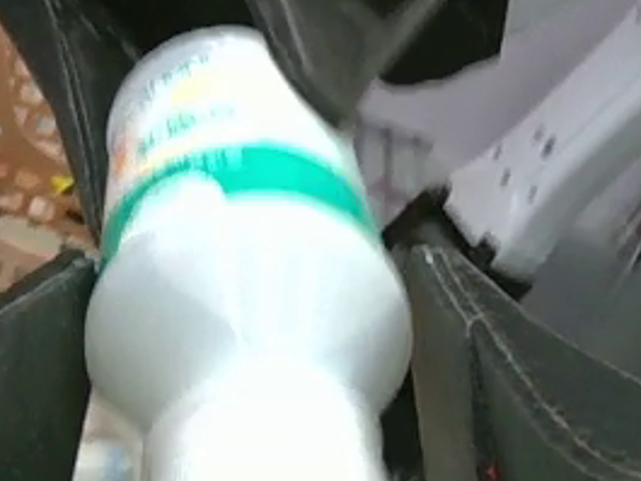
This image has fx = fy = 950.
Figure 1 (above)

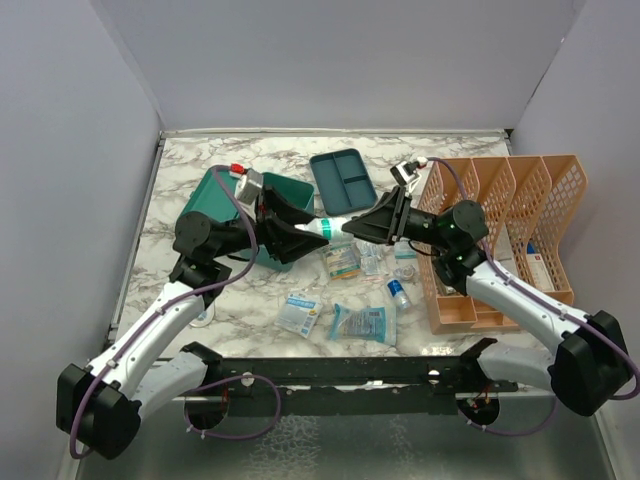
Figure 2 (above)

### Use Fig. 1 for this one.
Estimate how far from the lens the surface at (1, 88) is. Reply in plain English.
Estimated at 51.4 centimetres.

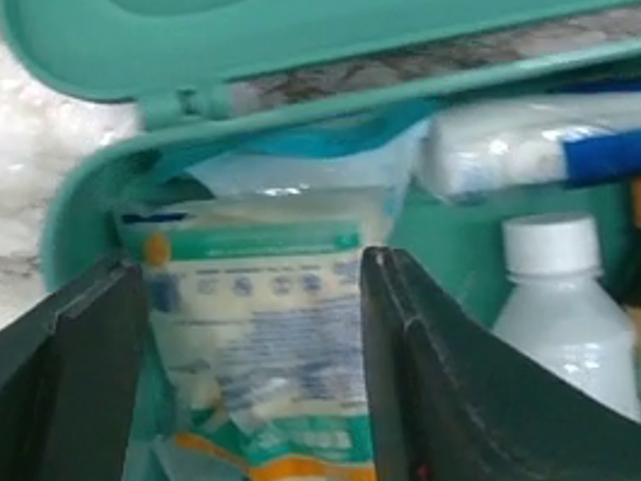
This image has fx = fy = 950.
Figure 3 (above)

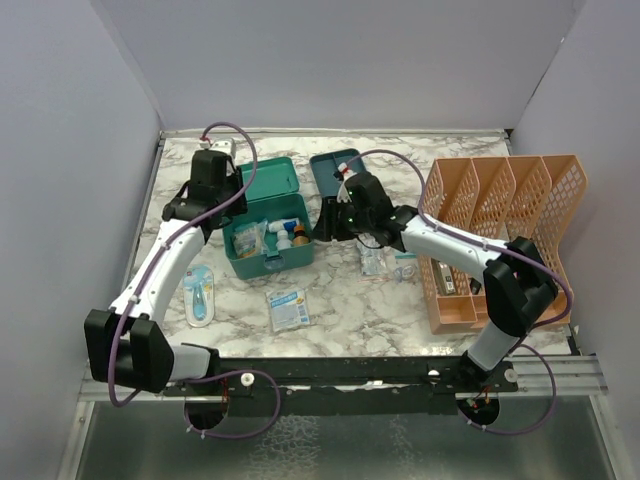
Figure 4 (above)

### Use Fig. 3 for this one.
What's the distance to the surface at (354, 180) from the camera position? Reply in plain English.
It's 28.4 centimetres away.

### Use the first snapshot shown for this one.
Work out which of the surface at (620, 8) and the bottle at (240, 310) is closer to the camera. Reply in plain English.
Pretty sure it's the bottle at (240, 310).

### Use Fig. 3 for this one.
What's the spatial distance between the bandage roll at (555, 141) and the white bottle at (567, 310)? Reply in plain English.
Close to 5.3 centimetres.

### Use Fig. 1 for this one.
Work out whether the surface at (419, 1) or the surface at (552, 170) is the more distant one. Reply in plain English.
The surface at (552, 170), I'd say.

